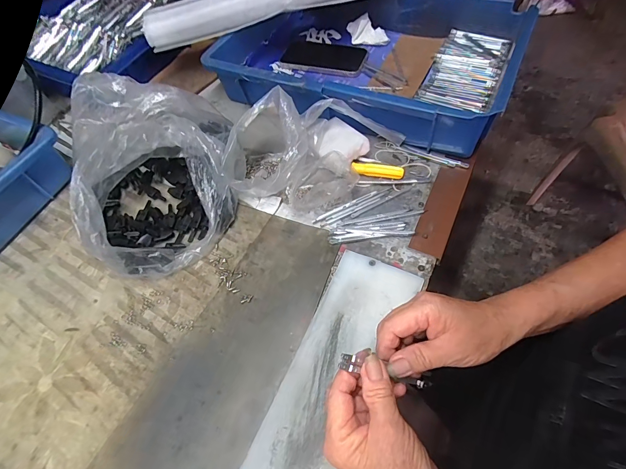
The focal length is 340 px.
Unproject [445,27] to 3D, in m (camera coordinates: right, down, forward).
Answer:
(0.216, -0.336, 0.546)

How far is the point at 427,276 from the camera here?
36.5 centimetres

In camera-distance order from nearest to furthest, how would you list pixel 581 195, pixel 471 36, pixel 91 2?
pixel 471 36
pixel 91 2
pixel 581 195

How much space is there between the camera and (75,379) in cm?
35.0

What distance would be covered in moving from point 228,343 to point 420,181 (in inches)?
11.87

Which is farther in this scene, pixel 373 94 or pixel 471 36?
pixel 471 36

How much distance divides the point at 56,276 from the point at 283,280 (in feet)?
0.926

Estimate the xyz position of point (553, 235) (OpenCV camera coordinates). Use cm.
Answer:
(74.3, 0.5, 101.5)

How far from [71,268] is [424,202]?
44.5 centimetres

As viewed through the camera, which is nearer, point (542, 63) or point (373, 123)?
point (373, 123)

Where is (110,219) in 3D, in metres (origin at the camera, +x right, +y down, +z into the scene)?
(-0.264, -0.019, 0.447)

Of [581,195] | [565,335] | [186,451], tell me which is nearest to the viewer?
[565,335]

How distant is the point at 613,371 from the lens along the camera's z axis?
0.644ft

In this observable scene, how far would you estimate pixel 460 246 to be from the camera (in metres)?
1.048

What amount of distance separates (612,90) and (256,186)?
1560 millimetres

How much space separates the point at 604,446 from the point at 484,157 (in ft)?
3.875

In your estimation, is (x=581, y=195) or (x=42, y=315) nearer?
(x=42, y=315)

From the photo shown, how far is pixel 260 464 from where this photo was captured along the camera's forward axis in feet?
0.929

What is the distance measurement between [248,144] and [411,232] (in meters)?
0.271

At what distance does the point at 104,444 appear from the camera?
12.40 inches

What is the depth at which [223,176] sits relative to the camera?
16.11 inches

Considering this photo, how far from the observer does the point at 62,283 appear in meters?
0.412

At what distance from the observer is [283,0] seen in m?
0.505
